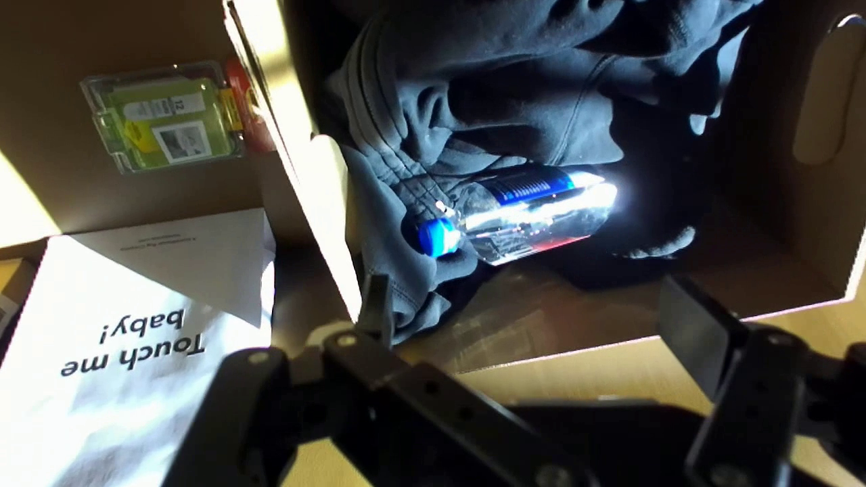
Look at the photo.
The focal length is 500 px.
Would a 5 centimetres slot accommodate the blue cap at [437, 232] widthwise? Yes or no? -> yes
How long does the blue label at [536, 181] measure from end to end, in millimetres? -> 67
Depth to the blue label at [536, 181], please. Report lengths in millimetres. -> 423
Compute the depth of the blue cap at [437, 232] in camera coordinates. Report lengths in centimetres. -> 40.7
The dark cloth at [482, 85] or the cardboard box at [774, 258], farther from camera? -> cardboard box
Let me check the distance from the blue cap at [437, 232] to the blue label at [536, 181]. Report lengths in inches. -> 3.8
